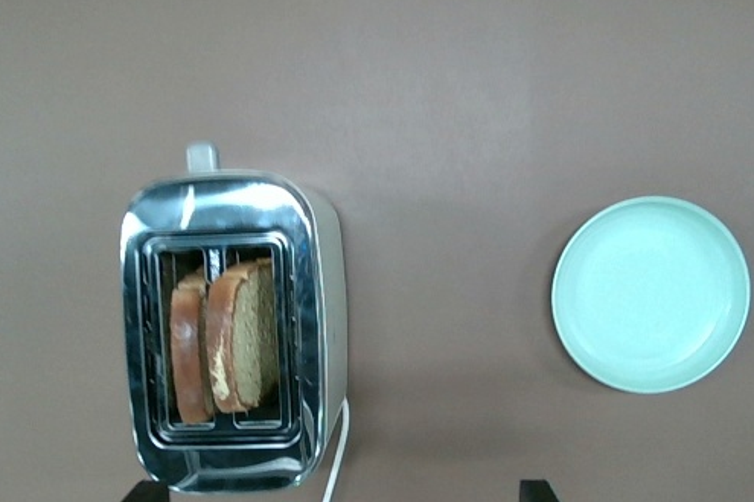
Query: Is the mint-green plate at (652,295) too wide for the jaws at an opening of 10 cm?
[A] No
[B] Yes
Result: [B]
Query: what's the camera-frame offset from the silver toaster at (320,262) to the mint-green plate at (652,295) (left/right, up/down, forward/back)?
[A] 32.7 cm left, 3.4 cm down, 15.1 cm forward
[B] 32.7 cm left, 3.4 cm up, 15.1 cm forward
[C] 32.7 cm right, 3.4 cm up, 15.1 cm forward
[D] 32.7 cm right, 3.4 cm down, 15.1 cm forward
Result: [D]
